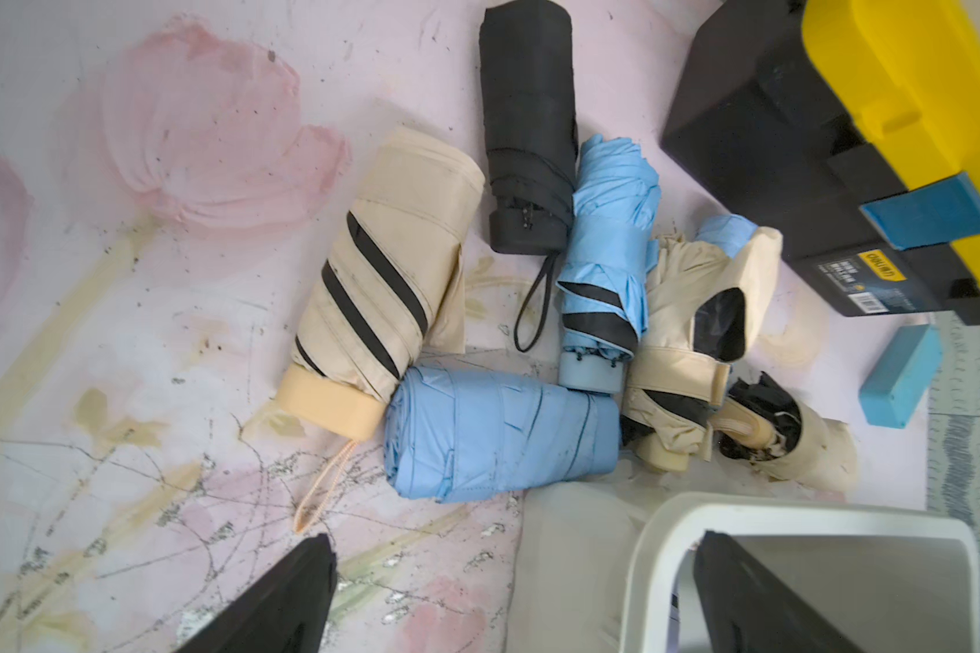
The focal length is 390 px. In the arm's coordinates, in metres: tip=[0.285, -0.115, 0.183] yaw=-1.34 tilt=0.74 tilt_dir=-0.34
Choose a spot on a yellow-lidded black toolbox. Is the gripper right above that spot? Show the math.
Yellow-lidded black toolbox: at (873, 124)
Spot straight below the gripper: (411, 470)
Error right in the picture ≈ 0.269 m
Error up in the picture ≈ 0.199 m
Picture right, in the arm's axes = (cos(yaw), sin(yaw)) = (cos(-1.34), sin(-1.34)) = (0.229, -0.973)
Picture up, in the arm's axes = (-sin(yaw), cos(yaw)) = (0.973, 0.229)
Move = error right × picture right + error up × picture up = 0.269 × (0.229, -0.973) + 0.199 × (0.973, 0.229) = (0.255, -0.216) m
Goal = tip + move = (0.285, -0.115) + (0.255, -0.216) = (0.540, -0.331) m
Length of the move = √(0.255² + (-0.216)²) = 0.334 m
Lined up (within 0.02 m)? 0.334 ≥ 0.02, so no
